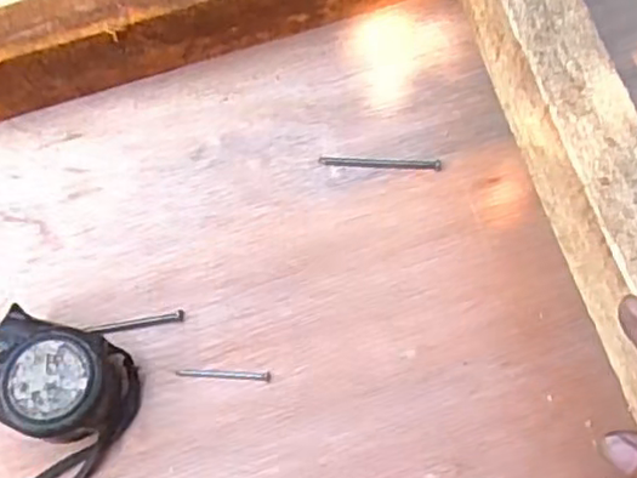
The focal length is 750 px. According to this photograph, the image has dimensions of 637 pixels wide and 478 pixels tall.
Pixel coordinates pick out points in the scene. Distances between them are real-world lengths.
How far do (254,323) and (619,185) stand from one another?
214 millimetres

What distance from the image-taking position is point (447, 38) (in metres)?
0.487

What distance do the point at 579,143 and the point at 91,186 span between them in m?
0.286

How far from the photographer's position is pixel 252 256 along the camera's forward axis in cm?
44.2

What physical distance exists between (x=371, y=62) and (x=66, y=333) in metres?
0.247

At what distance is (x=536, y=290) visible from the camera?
0.429 m

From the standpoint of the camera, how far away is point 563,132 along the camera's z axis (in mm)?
330

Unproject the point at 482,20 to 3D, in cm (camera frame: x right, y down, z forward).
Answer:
(8.6, -11.5, 38.7)

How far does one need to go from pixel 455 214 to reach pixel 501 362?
0.091 meters

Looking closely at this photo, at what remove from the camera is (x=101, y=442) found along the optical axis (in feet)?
1.327

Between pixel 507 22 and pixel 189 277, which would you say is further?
pixel 189 277

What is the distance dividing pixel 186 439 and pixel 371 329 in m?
0.119

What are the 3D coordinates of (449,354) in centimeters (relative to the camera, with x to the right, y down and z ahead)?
(7.5, 6.6, 42.3)

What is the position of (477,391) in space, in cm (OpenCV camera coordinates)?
(8.9, 8.6, 41.6)

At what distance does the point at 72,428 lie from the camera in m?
0.380

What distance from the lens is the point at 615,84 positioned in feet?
1.101

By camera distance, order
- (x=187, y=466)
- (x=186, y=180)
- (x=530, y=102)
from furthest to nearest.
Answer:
(x=186, y=180), (x=187, y=466), (x=530, y=102)

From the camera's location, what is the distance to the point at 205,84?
479 millimetres

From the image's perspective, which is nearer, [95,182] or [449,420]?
[449,420]

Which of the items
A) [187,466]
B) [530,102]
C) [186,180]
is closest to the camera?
[530,102]

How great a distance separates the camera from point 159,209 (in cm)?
45.5

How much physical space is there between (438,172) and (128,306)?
0.656 ft
